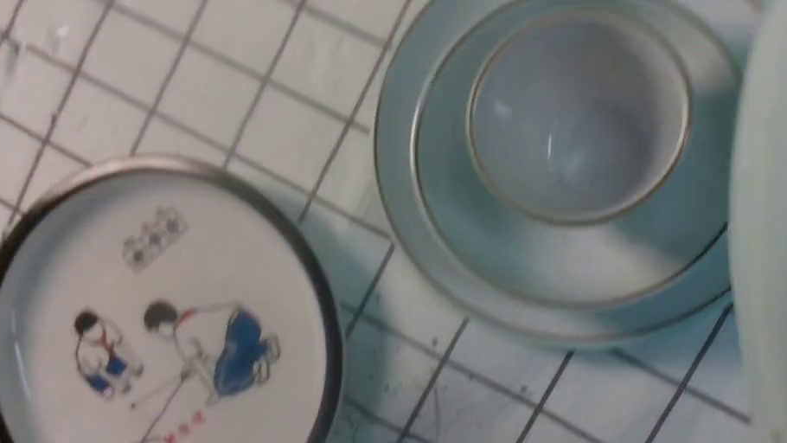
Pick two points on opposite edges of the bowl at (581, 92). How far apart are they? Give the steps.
Actual span: about 7.2 cm
Edges: (469, 115), (689, 115)
Span in the image = 689 - 469 = 220 px
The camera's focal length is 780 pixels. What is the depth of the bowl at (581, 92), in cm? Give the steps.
Distance = focal length * actual span / span in the image = 780 * 7.2 / 220 = 25.5 cm
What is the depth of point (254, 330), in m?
0.369
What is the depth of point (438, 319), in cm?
35.3
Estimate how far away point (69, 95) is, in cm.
39.5
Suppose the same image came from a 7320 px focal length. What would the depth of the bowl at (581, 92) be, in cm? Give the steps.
Distance = focal length * actual span / span in the image = 7320 * 7.2 / 220 = 239.6 cm
